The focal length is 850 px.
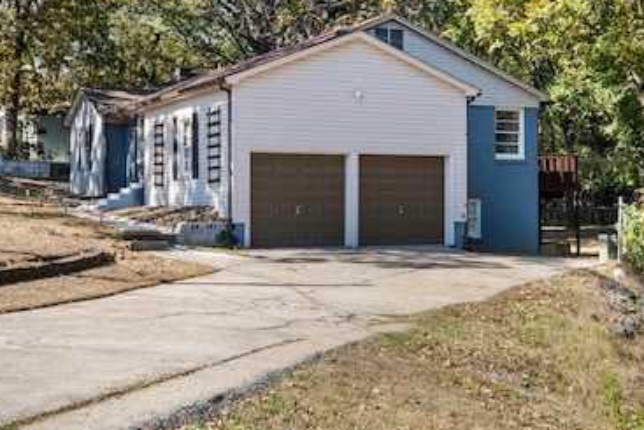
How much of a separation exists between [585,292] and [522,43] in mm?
14672

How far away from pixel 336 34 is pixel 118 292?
1095 centimetres

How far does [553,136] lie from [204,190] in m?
26.5

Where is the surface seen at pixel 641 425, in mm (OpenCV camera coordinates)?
(3728, 2450, 9984)

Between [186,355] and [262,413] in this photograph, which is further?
[186,355]

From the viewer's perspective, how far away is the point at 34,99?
1859 inches

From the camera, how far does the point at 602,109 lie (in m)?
30.3

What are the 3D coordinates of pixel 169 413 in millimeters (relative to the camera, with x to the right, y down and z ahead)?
(-1167, 1513, 6693)

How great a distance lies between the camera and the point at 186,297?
13.1m

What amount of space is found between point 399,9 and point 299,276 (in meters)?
22.1

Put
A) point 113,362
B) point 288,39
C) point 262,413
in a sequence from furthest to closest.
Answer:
point 288,39 > point 113,362 > point 262,413

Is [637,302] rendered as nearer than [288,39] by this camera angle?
Yes

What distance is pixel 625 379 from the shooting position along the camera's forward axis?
457 inches

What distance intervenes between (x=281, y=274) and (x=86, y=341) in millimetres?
6911

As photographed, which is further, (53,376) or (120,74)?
(120,74)

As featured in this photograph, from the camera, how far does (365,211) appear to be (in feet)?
73.3

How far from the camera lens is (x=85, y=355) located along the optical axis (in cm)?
875

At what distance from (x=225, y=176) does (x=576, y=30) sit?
11406 mm

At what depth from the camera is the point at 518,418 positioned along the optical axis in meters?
8.74

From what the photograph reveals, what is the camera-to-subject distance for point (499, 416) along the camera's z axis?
8.51 m

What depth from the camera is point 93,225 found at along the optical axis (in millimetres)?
20904

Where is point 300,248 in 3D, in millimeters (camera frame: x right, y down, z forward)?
(-514, 814, 21216)

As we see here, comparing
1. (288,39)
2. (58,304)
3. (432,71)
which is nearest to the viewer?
(58,304)
